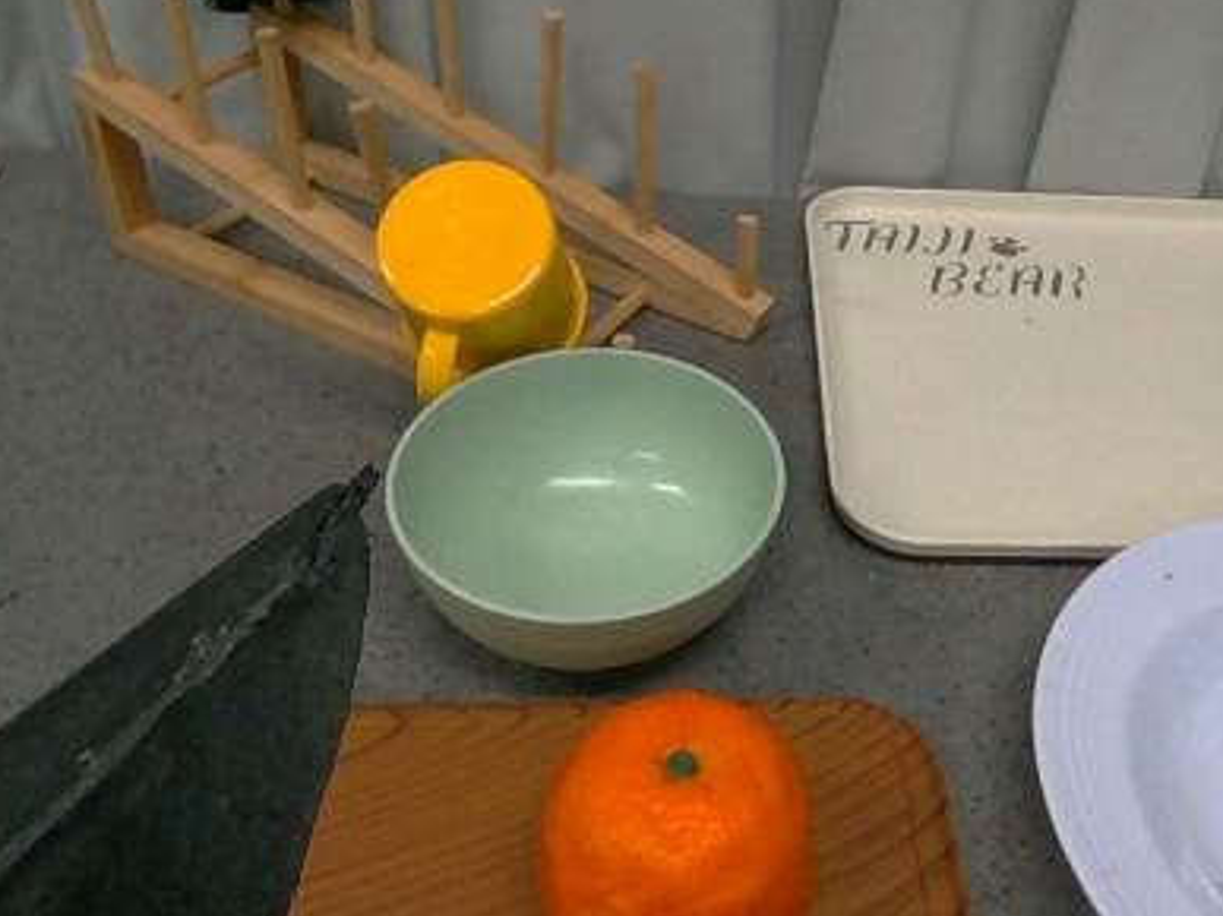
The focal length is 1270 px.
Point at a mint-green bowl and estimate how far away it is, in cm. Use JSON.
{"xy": [583, 497], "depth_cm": 49.0}
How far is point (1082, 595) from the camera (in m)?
0.437
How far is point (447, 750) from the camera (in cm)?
39.3
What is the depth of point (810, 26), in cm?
67.9
